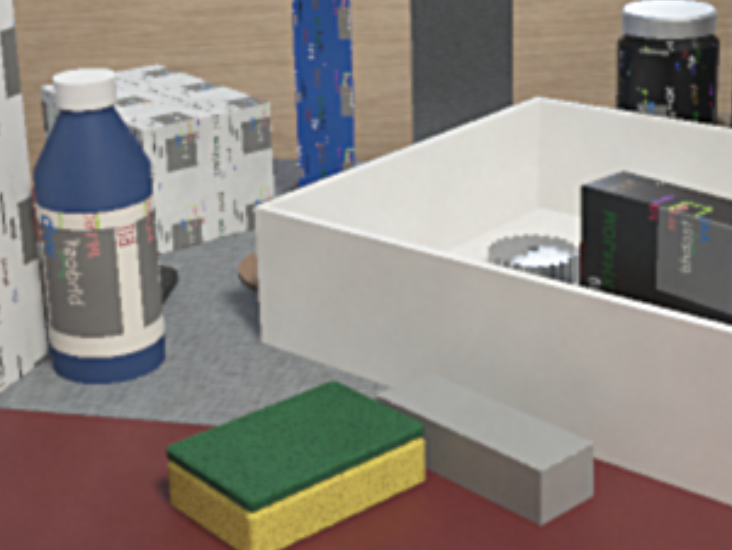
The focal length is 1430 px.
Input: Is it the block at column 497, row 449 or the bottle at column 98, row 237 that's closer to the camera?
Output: the block
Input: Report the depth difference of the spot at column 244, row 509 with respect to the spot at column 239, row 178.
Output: -338 mm
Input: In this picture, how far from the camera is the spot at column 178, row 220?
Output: 875 mm
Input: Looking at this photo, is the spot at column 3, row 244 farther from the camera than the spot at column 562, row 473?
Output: yep
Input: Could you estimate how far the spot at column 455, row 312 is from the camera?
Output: 657 mm
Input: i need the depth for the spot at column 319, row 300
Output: 713 mm
